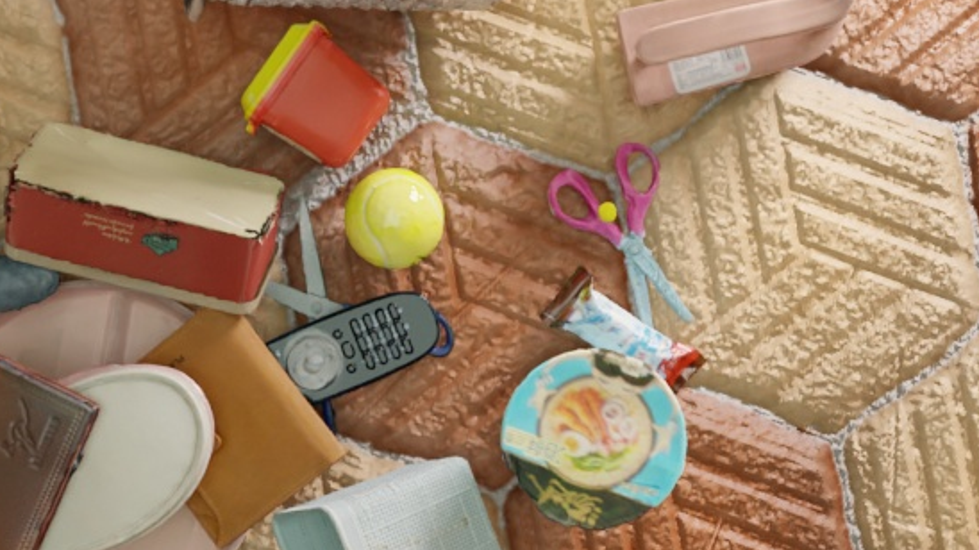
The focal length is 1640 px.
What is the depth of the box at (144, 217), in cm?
104.1
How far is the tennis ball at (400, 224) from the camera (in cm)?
106.2
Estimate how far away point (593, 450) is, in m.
0.981
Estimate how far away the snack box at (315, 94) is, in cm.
105.1
